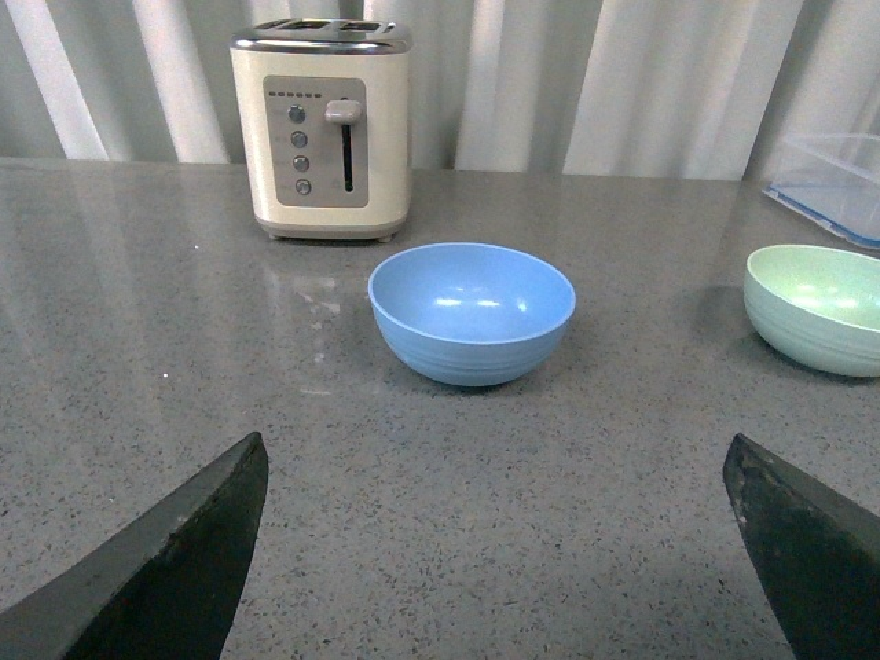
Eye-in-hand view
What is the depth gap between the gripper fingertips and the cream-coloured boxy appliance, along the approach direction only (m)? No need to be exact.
0.42 m.
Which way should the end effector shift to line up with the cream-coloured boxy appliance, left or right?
Left.
